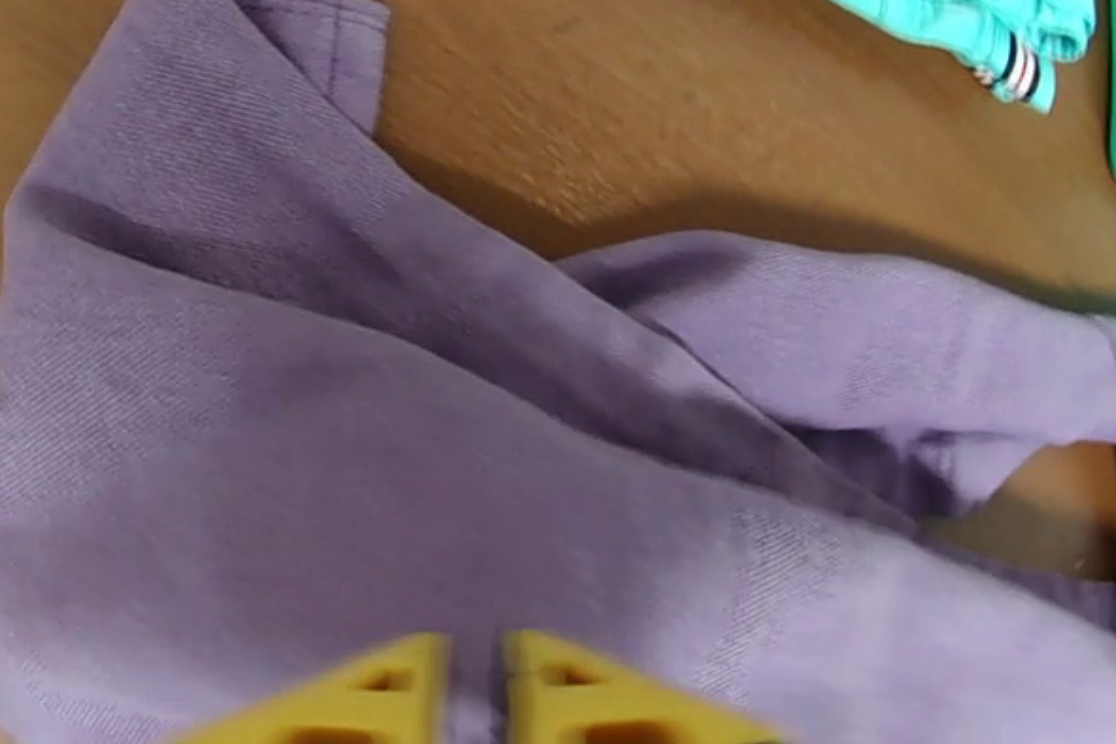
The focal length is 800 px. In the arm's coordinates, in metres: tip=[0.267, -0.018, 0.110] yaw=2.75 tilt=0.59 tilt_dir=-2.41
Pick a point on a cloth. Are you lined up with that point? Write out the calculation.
Cloth: at (429, 456)
Spot straight below the gripper: (415, 528)
Offset right in the image: about 0.005 m
Offset up in the image: about 0.013 m
Image right, in the arm's axes = (cos(yaw), sin(yaw)) = (cos(2.75), sin(2.75)) = (-0.924, 0.382)
Image up, in the arm's axes = (-sin(yaw), cos(yaw)) = (-0.382, -0.924)
Move = offset right * image right + offset up * image up = 0.005 * (-0.924, 0.382) + 0.013 * (-0.382, -0.924) = (-0.010, -0.010) m
New position = tip + move = (0.267, -0.018) + (-0.010, -0.010) = (0.257, -0.028) m
Distance to move = sqrt((-0.010)^2 + (-0.010)^2) = 0.014 m
Lined up (within 0.02 m)? 0.014 < 0.02, so yes
